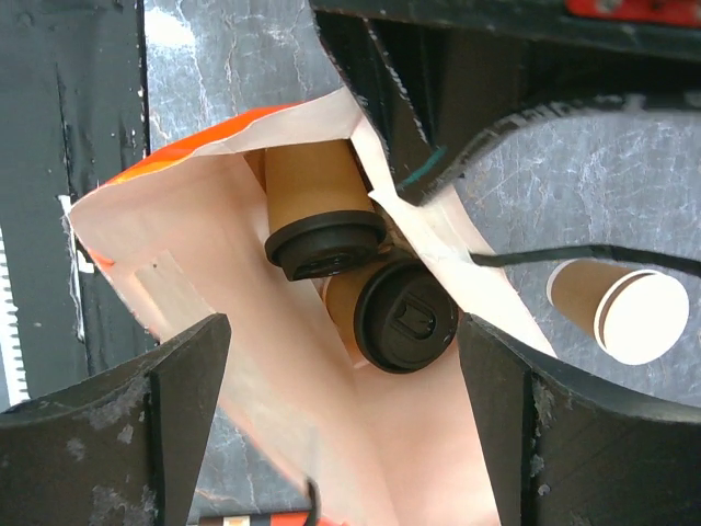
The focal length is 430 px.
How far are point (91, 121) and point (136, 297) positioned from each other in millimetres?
244

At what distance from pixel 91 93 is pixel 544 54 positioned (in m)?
0.366

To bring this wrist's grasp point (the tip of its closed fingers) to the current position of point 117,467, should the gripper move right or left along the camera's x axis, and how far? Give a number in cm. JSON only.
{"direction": "left", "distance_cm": 4.0}

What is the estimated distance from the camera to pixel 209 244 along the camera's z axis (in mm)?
236

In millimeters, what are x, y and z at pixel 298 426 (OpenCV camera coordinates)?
(-25, 81, 212)

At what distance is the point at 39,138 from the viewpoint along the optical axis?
337 millimetres

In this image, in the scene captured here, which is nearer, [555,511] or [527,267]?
[555,511]

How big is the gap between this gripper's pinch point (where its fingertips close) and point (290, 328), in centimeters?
14.0

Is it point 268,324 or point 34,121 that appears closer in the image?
point 268,324

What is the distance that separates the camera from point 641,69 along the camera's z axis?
0.211 feet

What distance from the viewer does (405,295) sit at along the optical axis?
30.2cm

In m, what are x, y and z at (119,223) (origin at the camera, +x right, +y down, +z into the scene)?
(-0.097, -0.017, 0.182)

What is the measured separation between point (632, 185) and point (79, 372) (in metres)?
0.597

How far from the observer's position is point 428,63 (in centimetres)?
11.2

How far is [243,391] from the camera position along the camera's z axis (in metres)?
0.193

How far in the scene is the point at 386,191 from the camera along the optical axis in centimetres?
17.6

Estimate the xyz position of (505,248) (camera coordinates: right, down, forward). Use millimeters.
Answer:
(167, -17, 456)

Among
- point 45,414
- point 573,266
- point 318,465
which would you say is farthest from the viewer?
point 573,266

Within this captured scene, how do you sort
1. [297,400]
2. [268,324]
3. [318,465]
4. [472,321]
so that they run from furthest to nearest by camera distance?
[268,324]
[297,400]
[318,465]
[472,321]

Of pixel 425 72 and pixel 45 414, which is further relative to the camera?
pixel 425 72

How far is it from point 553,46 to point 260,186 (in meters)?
0.270

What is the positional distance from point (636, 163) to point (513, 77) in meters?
0.472

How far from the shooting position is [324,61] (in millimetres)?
368

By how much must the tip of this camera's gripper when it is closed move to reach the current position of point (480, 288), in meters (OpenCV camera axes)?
(0.058, -0.010, 0.035)

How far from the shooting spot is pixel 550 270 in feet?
1.560

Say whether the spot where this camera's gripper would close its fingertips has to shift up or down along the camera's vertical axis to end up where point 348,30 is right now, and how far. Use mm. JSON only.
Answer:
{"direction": "up", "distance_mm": 87}

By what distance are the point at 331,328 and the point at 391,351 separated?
0.233 feet
